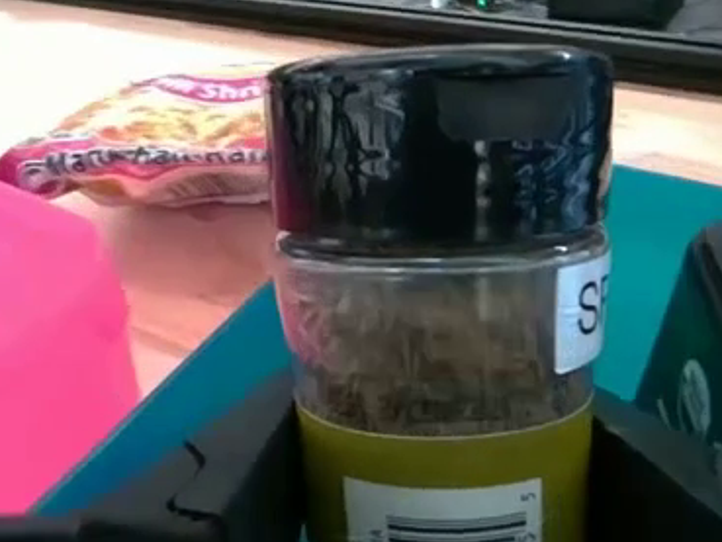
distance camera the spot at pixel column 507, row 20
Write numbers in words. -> thirty-six centimetres
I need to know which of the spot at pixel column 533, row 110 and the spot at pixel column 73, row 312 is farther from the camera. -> the spot at pixel column 73, row 312
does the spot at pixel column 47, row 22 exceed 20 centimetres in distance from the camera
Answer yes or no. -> yes
